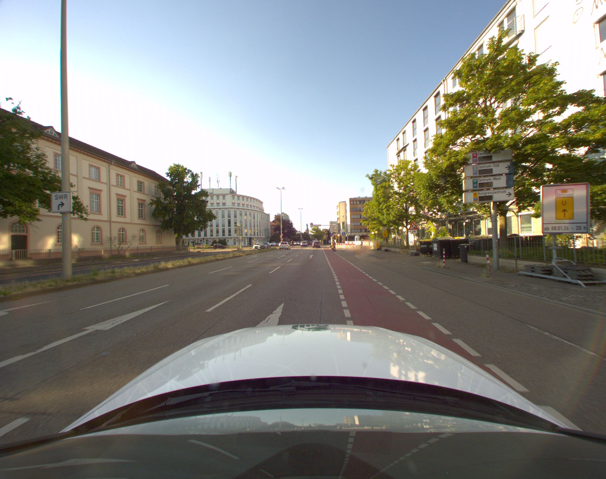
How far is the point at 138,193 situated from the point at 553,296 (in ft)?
146

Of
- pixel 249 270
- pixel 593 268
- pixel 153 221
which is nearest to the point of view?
pixel 593 268

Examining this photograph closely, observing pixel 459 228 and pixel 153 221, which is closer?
pixel 459 228

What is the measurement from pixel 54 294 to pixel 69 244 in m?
26.0

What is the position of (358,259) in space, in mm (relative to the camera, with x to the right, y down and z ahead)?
(4360, 1749, 19176)

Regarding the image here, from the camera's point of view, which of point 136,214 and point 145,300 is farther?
point 136,214

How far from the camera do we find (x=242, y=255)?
82.6 feet

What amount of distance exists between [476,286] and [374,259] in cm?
1119

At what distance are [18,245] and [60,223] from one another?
3.93m

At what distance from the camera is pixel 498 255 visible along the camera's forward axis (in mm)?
10834

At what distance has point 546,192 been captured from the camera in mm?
7511

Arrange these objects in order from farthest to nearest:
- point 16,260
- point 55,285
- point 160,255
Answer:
point 160,255
point 16,260
point 55,285

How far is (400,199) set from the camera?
2274cm

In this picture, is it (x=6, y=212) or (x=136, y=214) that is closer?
(x=6, y=212)

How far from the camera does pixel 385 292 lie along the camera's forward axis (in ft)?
21.6

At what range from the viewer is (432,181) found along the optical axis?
37.8 feet

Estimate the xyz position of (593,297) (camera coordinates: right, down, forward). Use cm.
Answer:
(658, 136, 521)

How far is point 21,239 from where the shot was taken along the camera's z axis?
70.2 ft

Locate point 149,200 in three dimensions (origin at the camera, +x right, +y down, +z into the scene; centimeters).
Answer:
(-2584, -603, 3713)

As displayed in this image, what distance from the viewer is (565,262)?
920cm

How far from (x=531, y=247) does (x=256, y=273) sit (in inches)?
558

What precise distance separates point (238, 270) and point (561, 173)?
1484 centimetres

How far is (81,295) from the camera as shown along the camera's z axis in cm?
681
